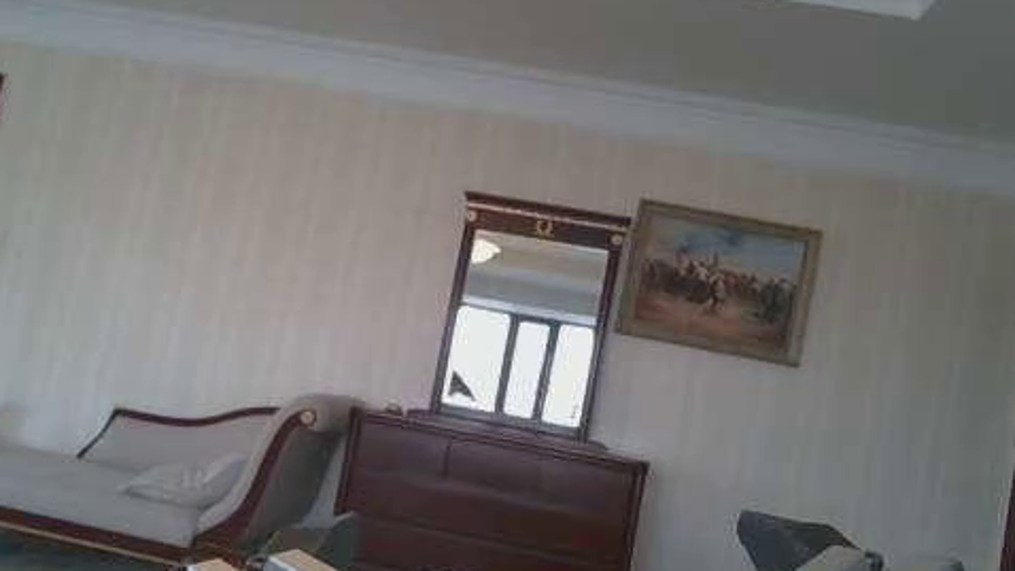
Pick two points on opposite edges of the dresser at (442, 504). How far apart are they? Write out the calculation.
True size ≈ 114.0 cm
Edge pixels: (338, 486), (632, 539)
Apparent size = √((632 - 338)² + (539 - 486)²) = 299 px
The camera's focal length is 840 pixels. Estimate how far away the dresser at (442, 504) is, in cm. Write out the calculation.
Depth = focal length · true size / apparent size = 840 · 114.0 / 299 = 320.3 cm
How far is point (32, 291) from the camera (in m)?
3.861
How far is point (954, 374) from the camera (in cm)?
357.2
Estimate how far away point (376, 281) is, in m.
3.771
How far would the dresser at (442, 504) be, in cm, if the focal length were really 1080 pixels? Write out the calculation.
Depth = focal length · true size / apparent size = 1080 · 114.0 / 299 = 411.8 cm
